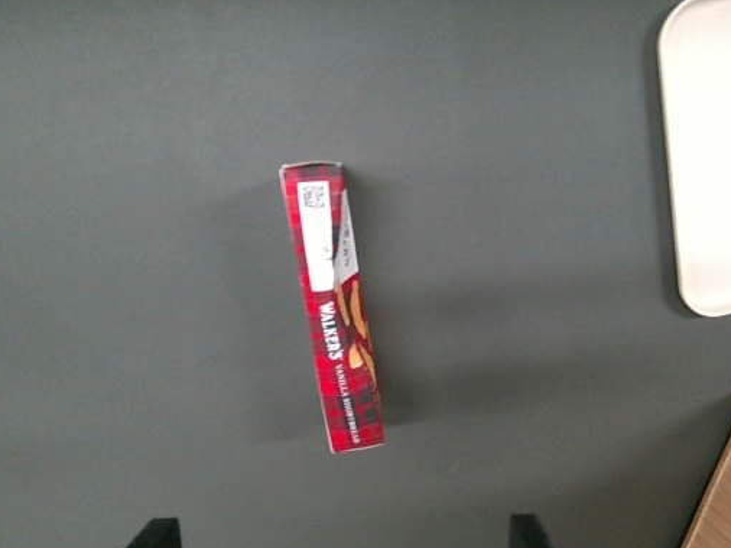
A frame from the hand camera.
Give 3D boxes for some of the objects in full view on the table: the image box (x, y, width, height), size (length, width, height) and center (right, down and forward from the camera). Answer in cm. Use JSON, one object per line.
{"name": "red Walkers shortbread box", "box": [280, 162, 104, 291], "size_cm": [21.2, 4.1, 10.6], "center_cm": [-2.1, 2.4, 44.3]}

